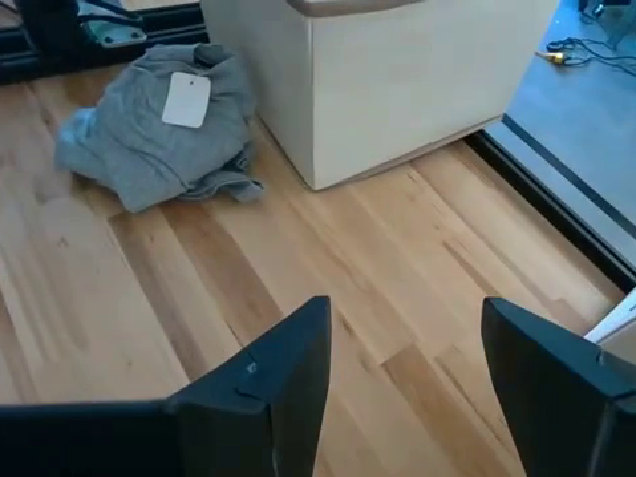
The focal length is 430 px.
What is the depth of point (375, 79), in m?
0.36
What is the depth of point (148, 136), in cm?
37.1
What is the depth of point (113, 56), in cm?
50.0
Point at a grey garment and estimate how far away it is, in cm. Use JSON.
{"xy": [157, 160], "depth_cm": 37.2}
